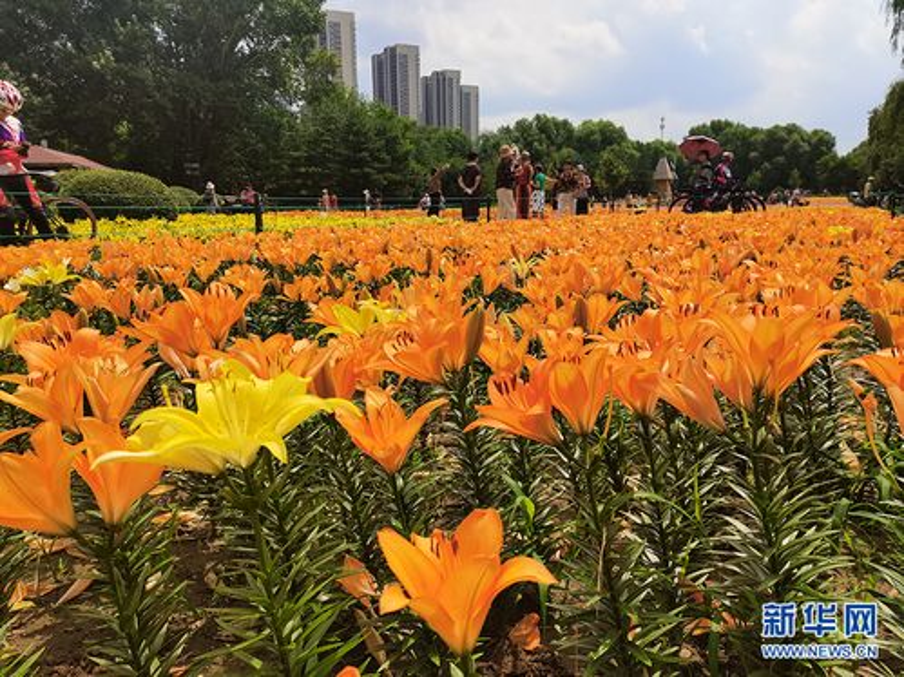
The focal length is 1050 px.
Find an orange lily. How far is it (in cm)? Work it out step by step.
Pixel: (453, 576)
Edges: (384, 589), (542, 565)
Size in the image = √((542 − 384)² + (589 − 565)²) = 160 px
Real size ≈ 11.0 cm
Distance from the camera = focal length × real size ÷ size in the image = 1050 × 11.0 ÷ 160 = 72.2 cm
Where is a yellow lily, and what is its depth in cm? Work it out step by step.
Pixel: (223, 422)
Edges: (93, 464), (345, 400)
Size in the image = √((345 − 93)² + (464 − 400)²) = 260 px
Real size ≈ 18.6 cm
Distance from the camera = focal length × real size ÷ size in the image = 1050 × 18.6 ÷ 260 = 75.1 cm
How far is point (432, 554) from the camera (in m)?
0.728
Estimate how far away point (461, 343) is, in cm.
84.3
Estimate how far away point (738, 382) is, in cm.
78.3
